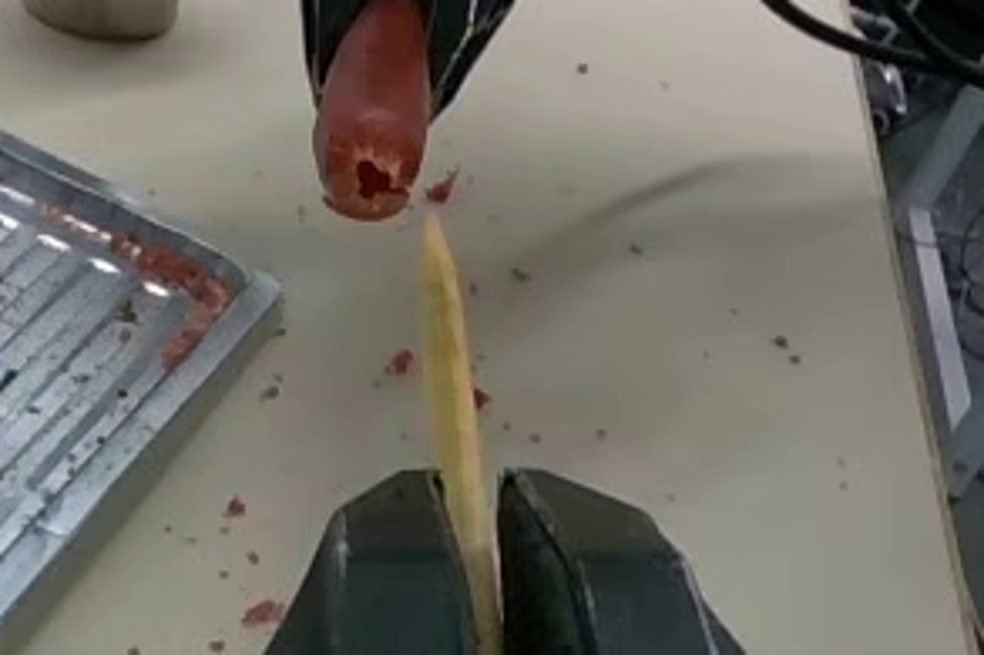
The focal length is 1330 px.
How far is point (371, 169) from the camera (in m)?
0.188
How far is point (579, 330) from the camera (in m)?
0.311
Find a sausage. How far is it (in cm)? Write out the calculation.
Pixel: (374, 95)
Opposite edges: (327, 80), (432, 101)
Size in the image = √((432 - 327)² + (101 - 80)²) = 107 px
True size ≈ 1.6 cm
Distance = focal length × true size / size in the image = 1330 × 1.6 / 107 = 19.9 cm
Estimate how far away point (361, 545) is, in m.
0.082
